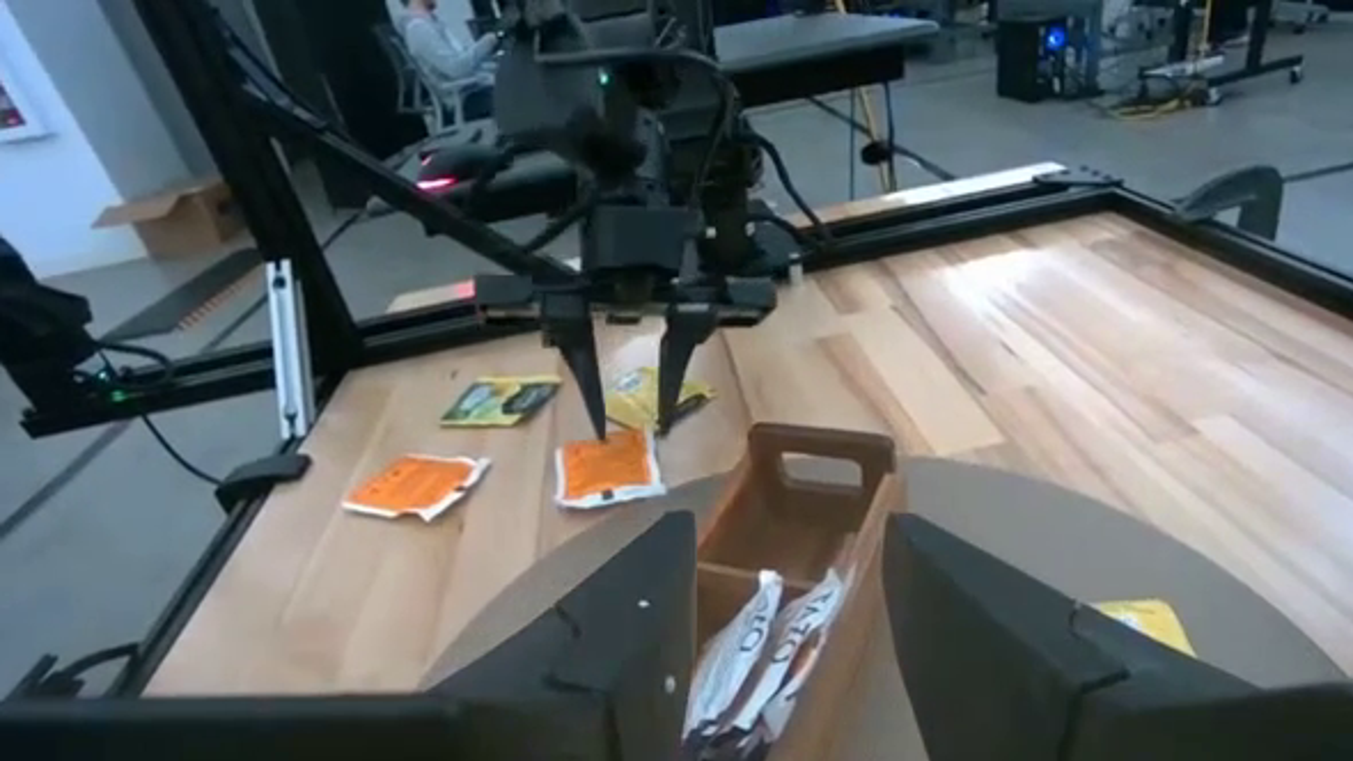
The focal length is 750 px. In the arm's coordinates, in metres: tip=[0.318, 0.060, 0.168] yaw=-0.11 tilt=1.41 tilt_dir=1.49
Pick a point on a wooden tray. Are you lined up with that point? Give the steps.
Wooden tray: at (792, 526)
Going straight down, the gripper lands: below the picture
Gap right in the picture ≈ -0.007 m
Gap up in the picture ≈ 0.208 m
Picture right, in the arm's axes = (cos(yaw), sin(yaw)) = (cos(-0.11), sin(-0.11)) = (0.994, -0.110)
Picture up, in the arm's axes = (-sin(yaw), cos(yaw)) = (0.110, 0.994)
Move = gap right × picture right + gap up × picture up = -0.007 × (0.994, -0.110) + 0.208 × (0.110, 0.994) = (0.016, 0.208) m
New position = tip + move = (0.318, 0.060) + (0.016, 0.208) = (0.334, 0.268) m
Length of the move = √(0.016² + 0.208²) = 0.209 m
Lined up (within 0.02 m)? 0.209 ≥ 0.02, so no
